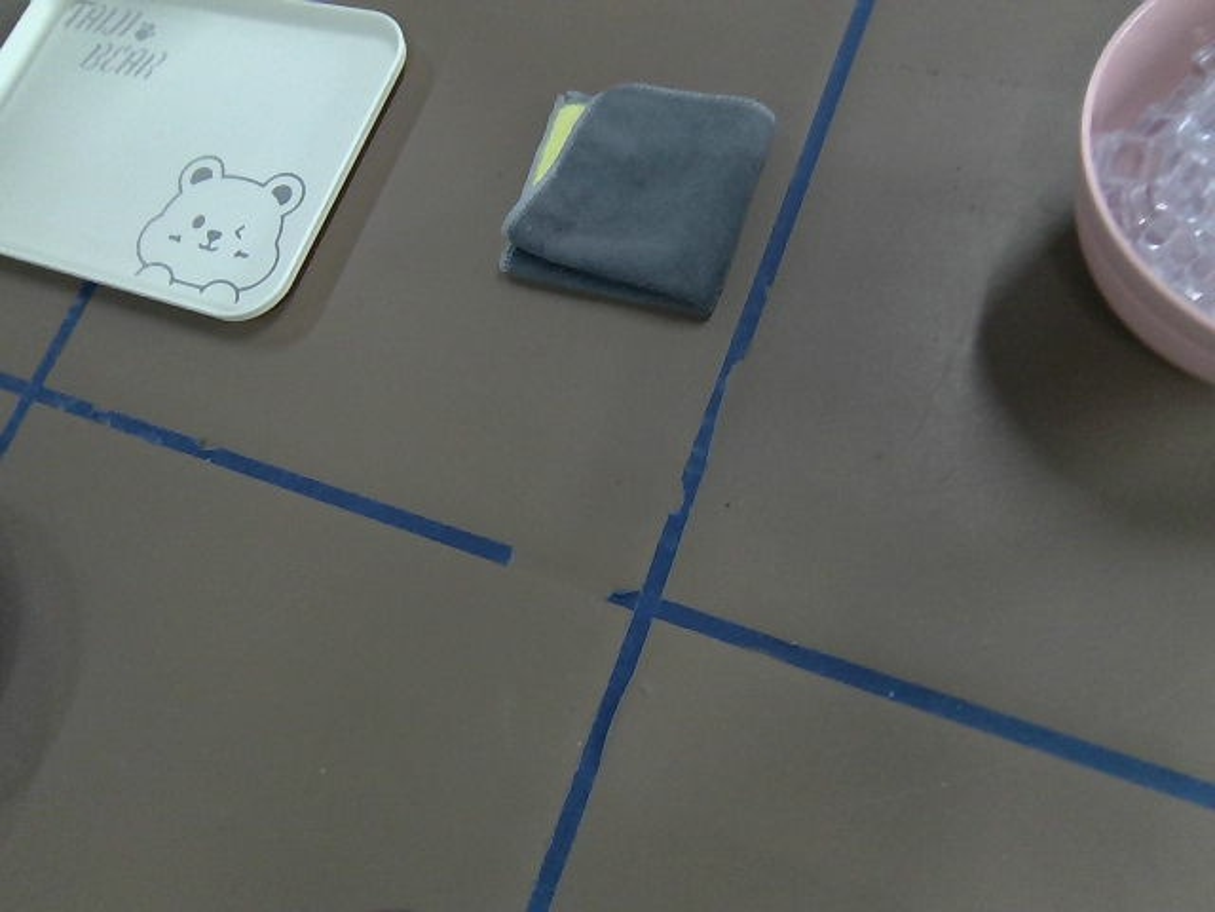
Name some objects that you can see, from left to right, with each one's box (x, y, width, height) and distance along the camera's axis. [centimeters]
- white bear tray: [0, 0, 406, 319], 55.4 cm
- gray folded cloth: [501, 86, 274, 233], 46.4 cm
- pink bowl: [1076, 0, 139, 384], 36.4 cm

